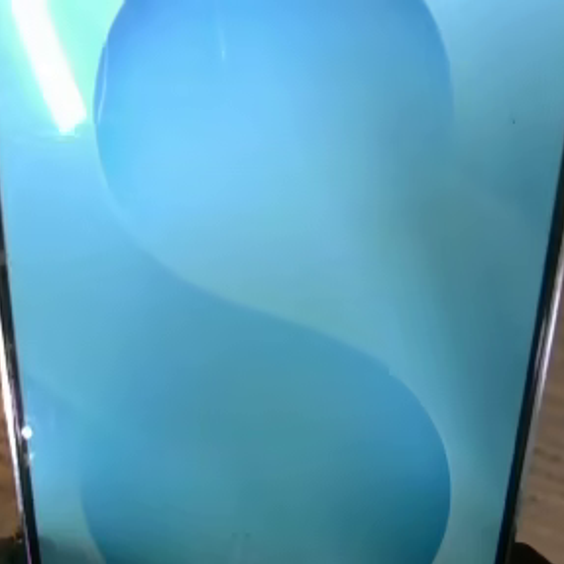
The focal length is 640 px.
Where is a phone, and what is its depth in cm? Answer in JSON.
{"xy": [278, 164], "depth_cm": 7.3}
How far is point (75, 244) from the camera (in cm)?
7.6
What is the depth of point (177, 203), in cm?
7.5
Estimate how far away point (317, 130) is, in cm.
7.2
